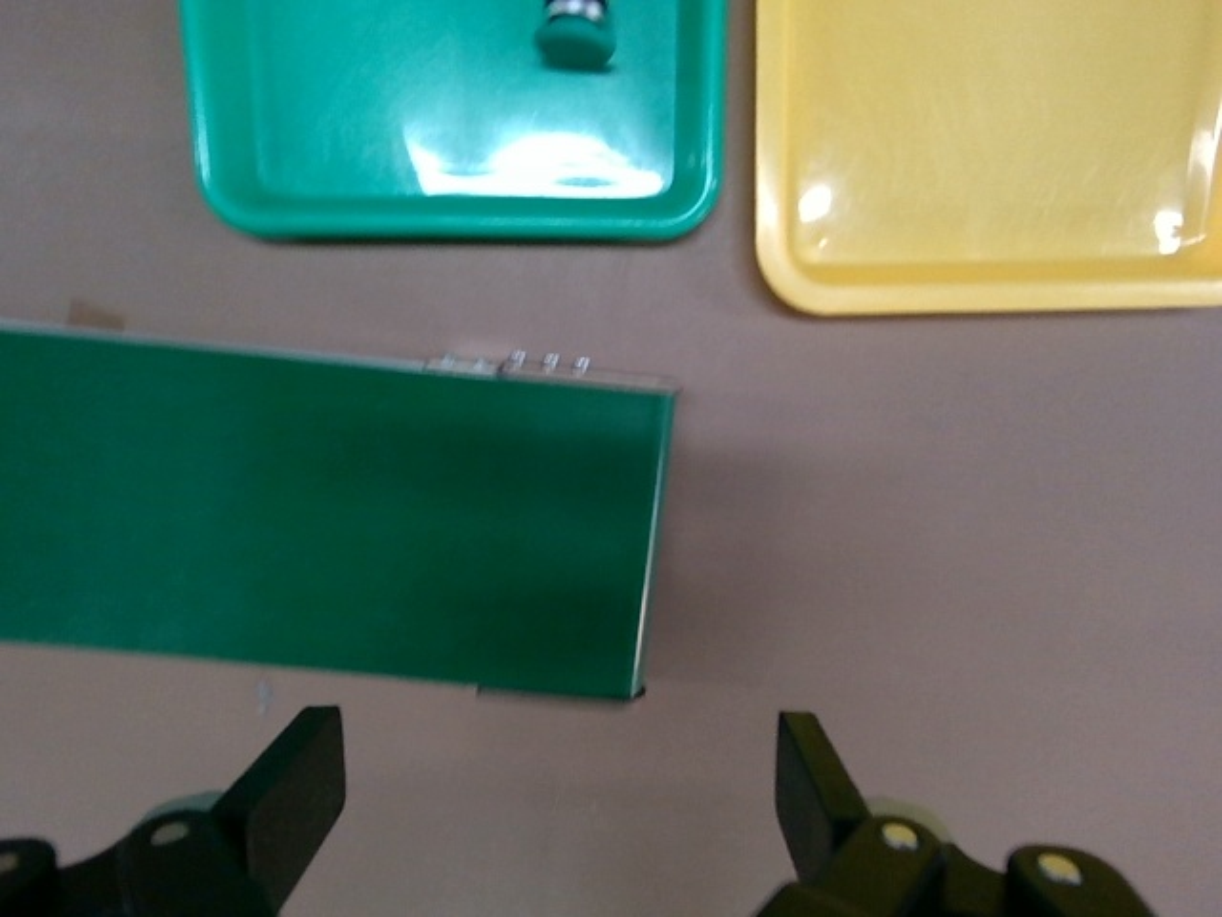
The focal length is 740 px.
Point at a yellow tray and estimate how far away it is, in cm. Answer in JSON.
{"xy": [965, 153], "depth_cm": 37.4}
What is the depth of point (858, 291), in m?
0.36
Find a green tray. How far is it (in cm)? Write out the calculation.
Location: (350, 119)
Endpoints: (191, 120), (720, 120)
Size in pixels = 720 - 191 = 529 px
True size ≈ 25.1 cm
Distance = focal length · true size / size in pixels = 740 · 25.1 / 529 = 35.1 cm
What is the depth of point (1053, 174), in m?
0.38
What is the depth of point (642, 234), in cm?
36.1
